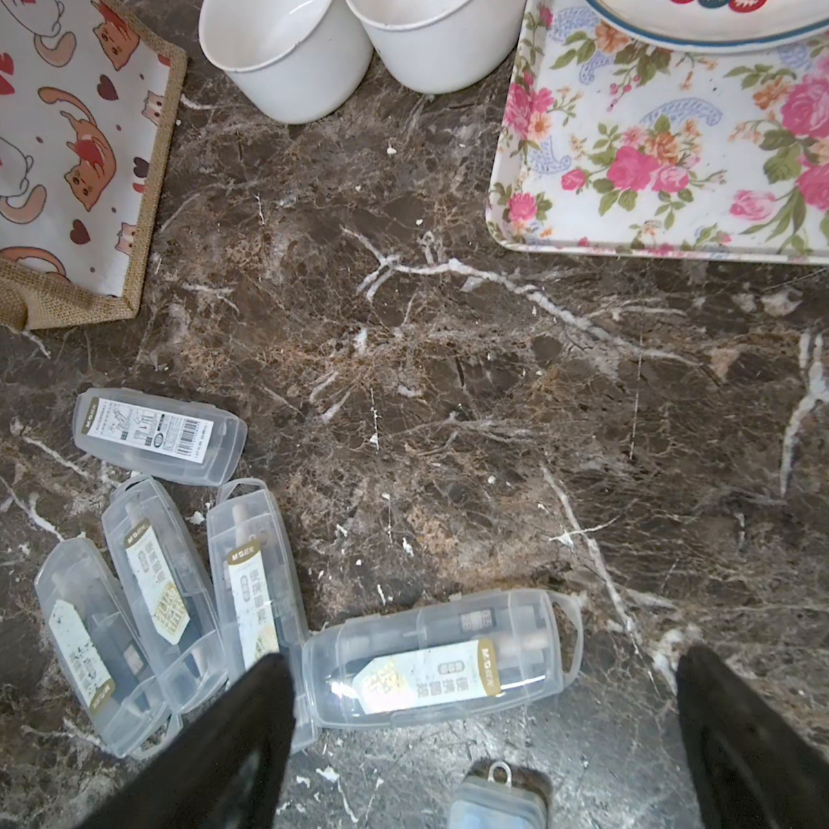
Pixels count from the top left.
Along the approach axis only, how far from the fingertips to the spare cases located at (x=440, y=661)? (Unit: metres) 0.082m.
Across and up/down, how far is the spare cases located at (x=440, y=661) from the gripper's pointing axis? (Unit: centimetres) It's 2.1cm left and 10.5cm down.
